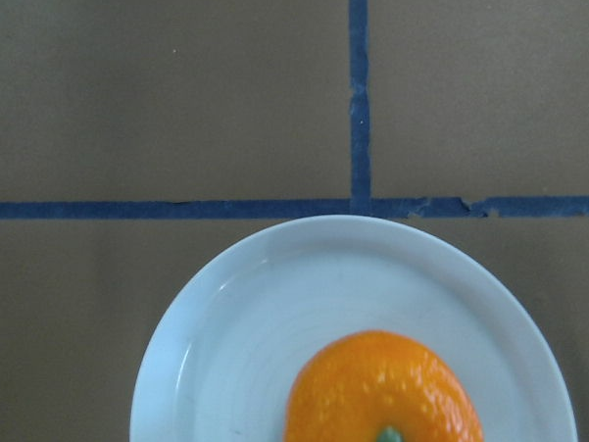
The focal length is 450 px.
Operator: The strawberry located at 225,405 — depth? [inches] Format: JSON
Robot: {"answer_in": null}
